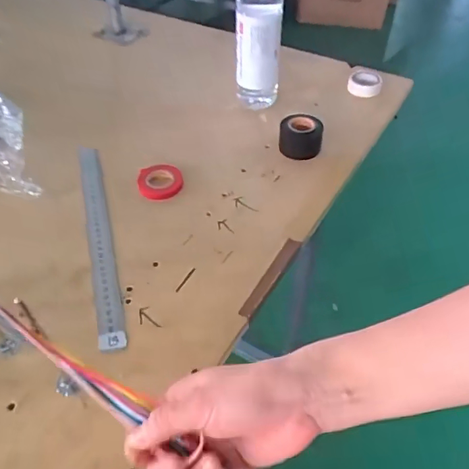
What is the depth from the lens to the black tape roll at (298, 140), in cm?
65.1
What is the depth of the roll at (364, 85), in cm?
77.7
